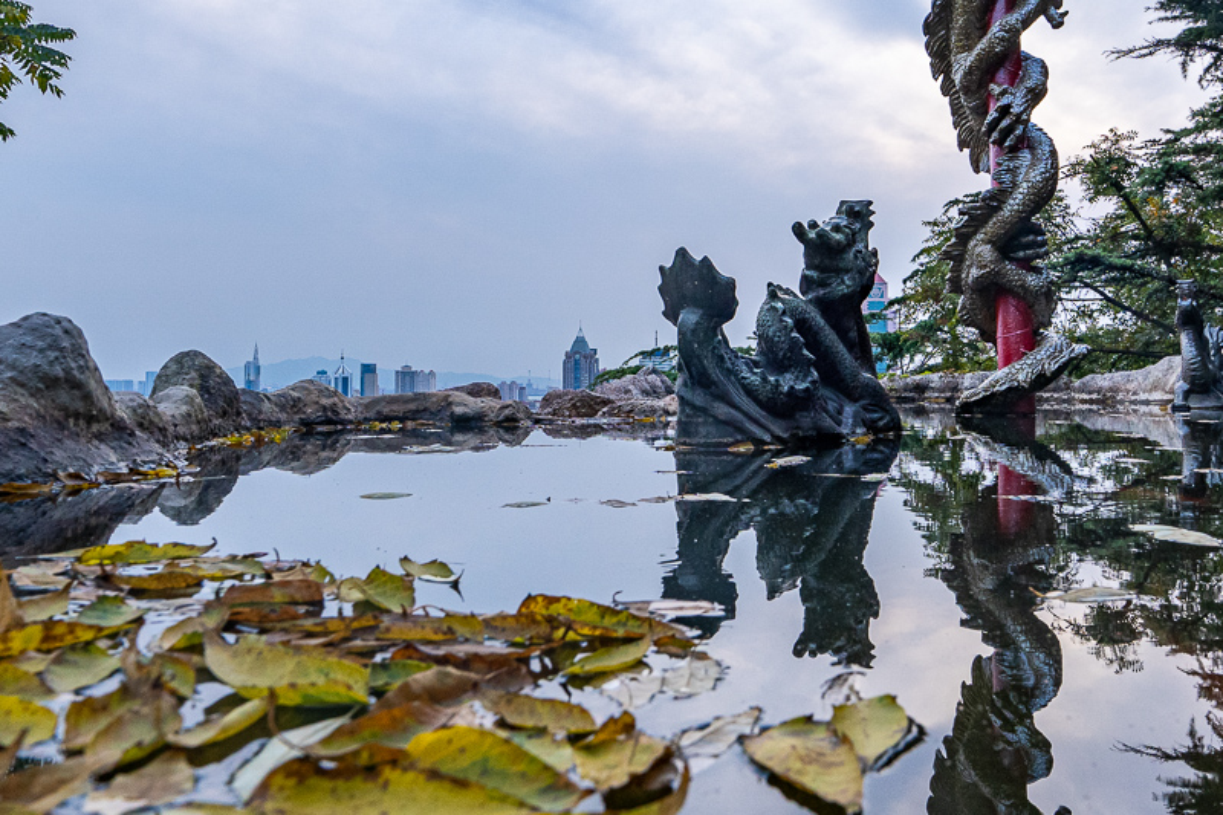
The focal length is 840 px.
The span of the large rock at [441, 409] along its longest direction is 0.92 m.
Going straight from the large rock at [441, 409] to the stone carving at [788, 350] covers 2.38 m.
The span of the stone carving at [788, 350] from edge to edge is 0.76 m.
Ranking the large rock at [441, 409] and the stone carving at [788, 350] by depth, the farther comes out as the large rock.
